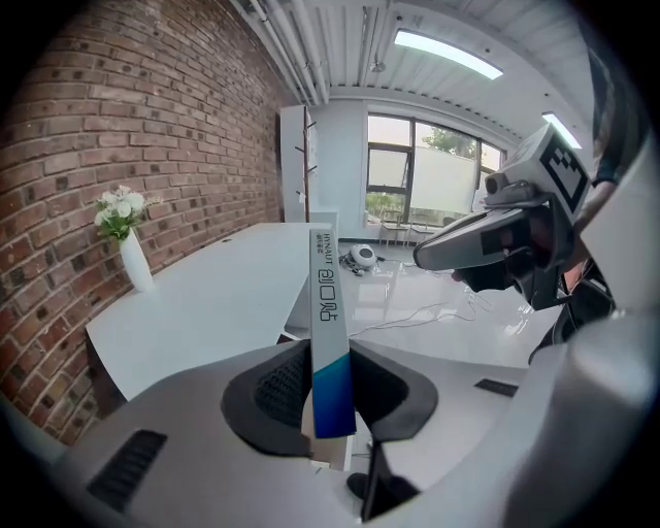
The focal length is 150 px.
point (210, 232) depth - 0.72 metres
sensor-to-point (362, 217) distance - 2.77 metres
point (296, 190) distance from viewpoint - 1.52 metres
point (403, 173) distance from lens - 2.63 metres
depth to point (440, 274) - 1.83 metres
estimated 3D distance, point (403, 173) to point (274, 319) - 3.42 metres
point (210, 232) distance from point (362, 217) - 2.52 metres
